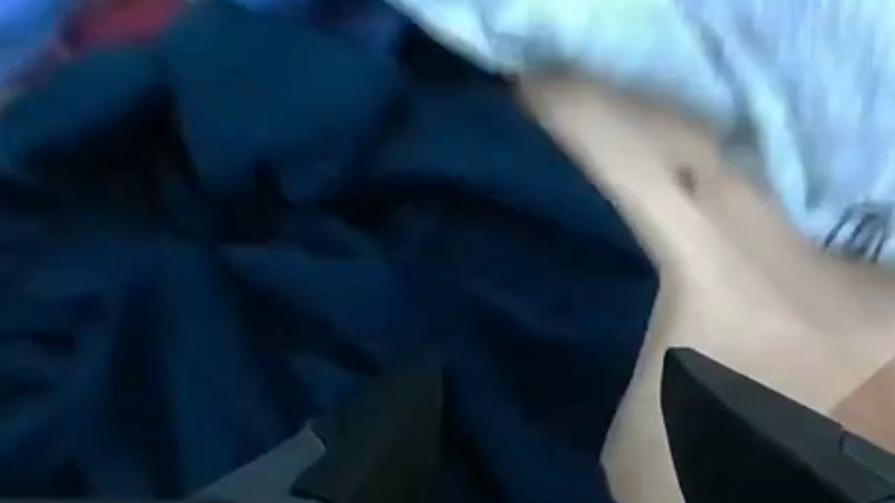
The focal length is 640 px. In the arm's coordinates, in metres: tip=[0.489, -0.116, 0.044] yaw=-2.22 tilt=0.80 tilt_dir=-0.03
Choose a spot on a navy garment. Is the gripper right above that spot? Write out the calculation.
Navy garment: at (266, 212)
Spot straight below the gripper: (573, 376)
Gap right in the image ≈ -0.051 m
Gap up in the image ≈ 0.032 m
Image right, in the arm's axes = (cos(yaw), sin(yaw)) = (cos(-2.22), sin(-2.22)) = (-0.605, -0.797)
Image up, in the arm's axes = (-sin(yaw), cos(yaw)) = (0.797, -0.605)
Move = gap right × image right + gap up × image up = -0.051 × (-0.605, -0.797) + 0.032 × (0.797, -0.605) = (0.056, 0.021) m
Goal = tip + move = (0.489, -0.116) + (0.056, 0.021) = (0.545, -0.095) m
Length of the move = √(0.056² + 0.021²) = 0.060 m
Lined up (within 0.02 m)? 0.060 ≥ 0.02, so no
